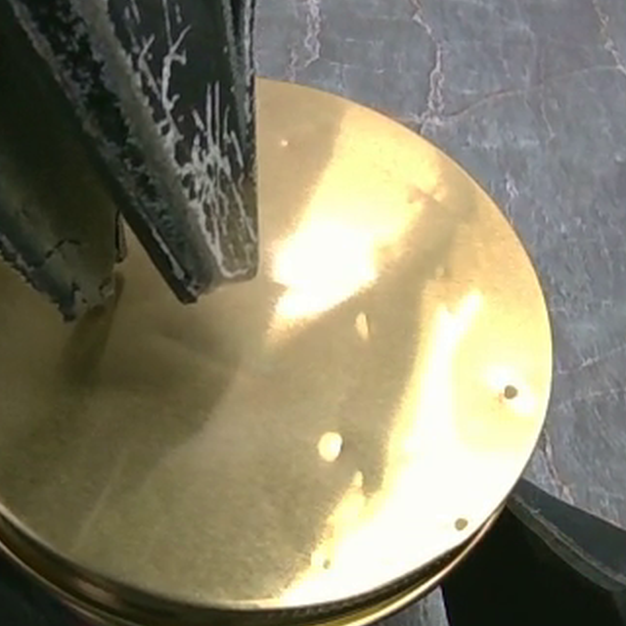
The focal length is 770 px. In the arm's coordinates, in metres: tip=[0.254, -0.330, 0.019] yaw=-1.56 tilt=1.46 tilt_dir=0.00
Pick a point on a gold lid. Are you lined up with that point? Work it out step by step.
Gold lid: at (355, 398)
Spot straight below the gripper: (220, 456)
Error right in the picture ≈ 0.012 m
Error up in the picture ≈ -0.020 m (measured parallel to the ground, though from here the point appears above the landing spot)
Picture right, in the arm's axes = (cos(yaw), sin(yaw)) = (cos(-1.56), sin(-1.56)) = (0.011, -1.000)
Picture up, in the arm's axes = (-sin(yaw), cos(yaw)) = (1.000, 0.011)
Move = error right × picture right + error up × picture up = 0.012 × (0.011, -1.000) + (-0.020) × (1.000, 0.011) = (-0.020, -0.012) m
New position = tip + move = (0.254, -0.330) + (-0.020, -0.012) = (0.234, -0.342) m
Distance to move = √((-0.020)² + (-0.012)²) = 0.023 m
Lined up (within 0.02 m)? 0.023 ≥ 0.02, so no
